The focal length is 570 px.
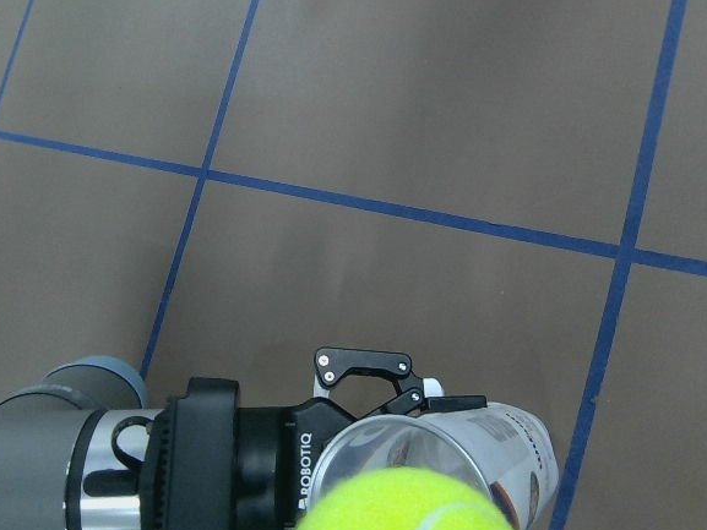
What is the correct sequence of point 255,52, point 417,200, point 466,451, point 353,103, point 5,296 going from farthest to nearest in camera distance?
point 5,296 > point 255,52 > point 353,103 > point 417,200 > point 466,451

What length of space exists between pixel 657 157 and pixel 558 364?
0.527 ft

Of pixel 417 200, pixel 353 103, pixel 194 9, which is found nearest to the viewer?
pixel 417 200

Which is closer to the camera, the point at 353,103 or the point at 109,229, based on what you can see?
the point at 353,103

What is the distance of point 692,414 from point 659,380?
0.089 feet

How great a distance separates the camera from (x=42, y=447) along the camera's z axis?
0.939ft

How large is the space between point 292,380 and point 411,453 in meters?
0.276

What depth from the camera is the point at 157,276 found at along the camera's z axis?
585 mm

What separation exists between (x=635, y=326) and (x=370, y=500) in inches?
11.71

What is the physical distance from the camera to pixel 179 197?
1.936ft

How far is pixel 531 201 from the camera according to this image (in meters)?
0.426

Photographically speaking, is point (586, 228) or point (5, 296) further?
point (5, 296)

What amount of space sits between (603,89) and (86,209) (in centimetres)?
55.2

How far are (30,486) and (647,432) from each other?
0.360m

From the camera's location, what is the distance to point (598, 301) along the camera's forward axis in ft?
1.293

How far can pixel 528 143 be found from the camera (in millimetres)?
433

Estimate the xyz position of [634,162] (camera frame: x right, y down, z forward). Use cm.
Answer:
(19.9, -7.3, 39.8)

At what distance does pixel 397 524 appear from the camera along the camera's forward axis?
14.2cm

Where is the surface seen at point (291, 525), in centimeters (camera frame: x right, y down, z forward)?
(-3.1, 12.8, 28.0)

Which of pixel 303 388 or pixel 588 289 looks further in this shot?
pixel 303 388

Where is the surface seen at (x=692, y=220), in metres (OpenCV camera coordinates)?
(0.227, -0.030, 0.376)

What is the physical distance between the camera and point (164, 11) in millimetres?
648

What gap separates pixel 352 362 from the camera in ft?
1.096
